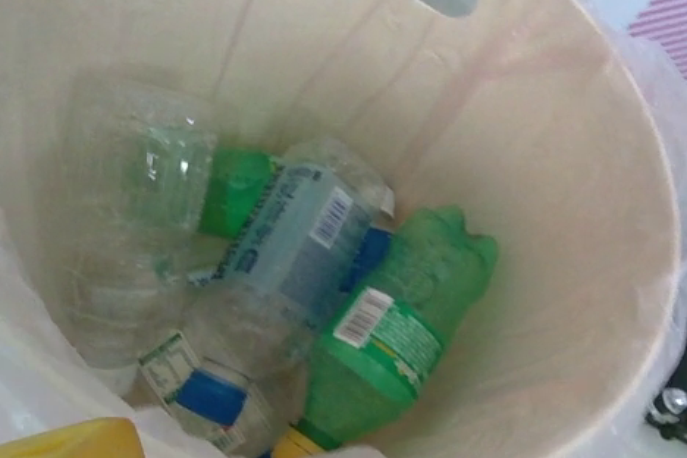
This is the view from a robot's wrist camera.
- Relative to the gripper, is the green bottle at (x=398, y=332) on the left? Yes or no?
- yes
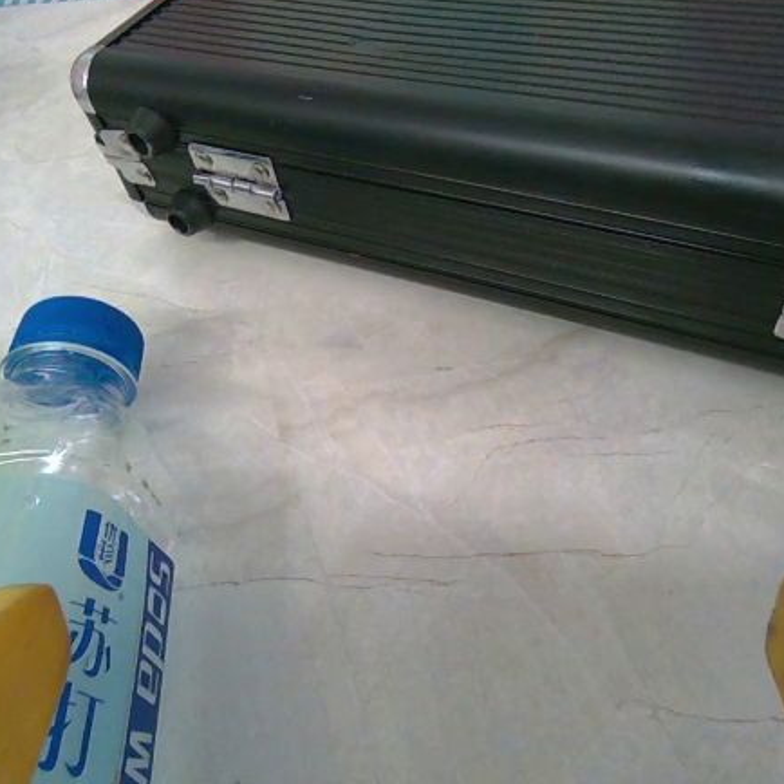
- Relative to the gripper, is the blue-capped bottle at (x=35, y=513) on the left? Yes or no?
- yes
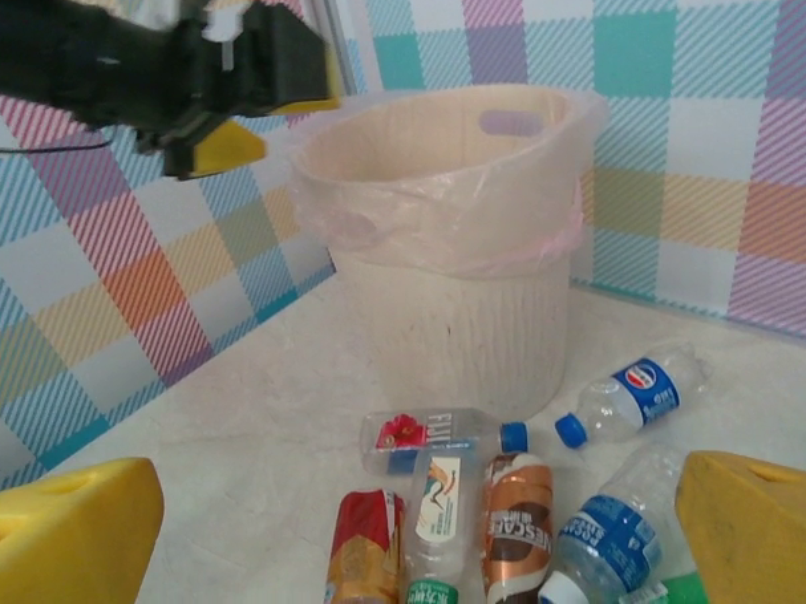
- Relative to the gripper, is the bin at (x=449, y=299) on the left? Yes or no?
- no
